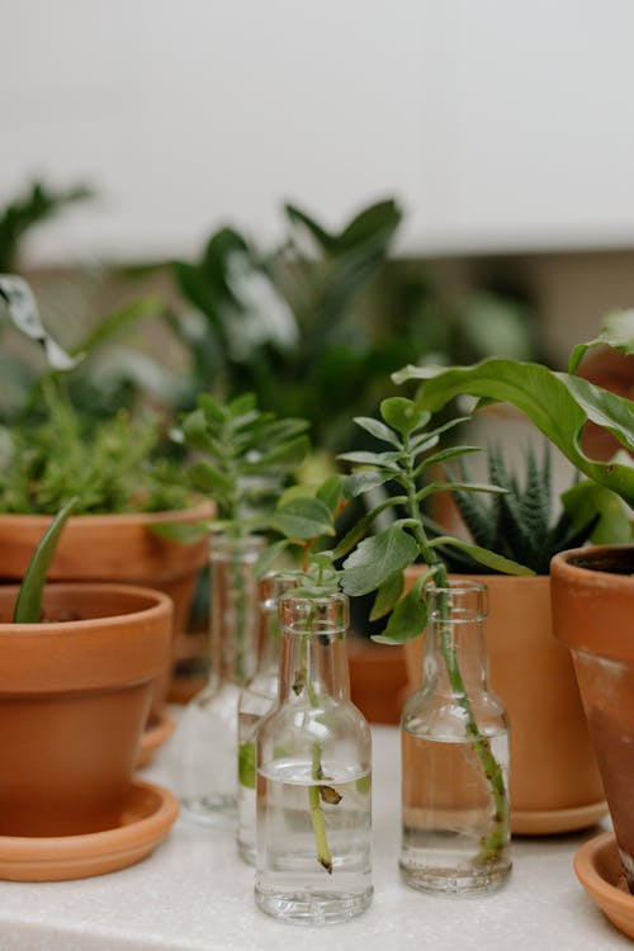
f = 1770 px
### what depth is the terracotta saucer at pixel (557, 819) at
Around 74.3 centimeters.

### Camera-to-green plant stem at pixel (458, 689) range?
Around 69.5 centimeters.

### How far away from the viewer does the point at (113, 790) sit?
Around 73.2 centimeters.

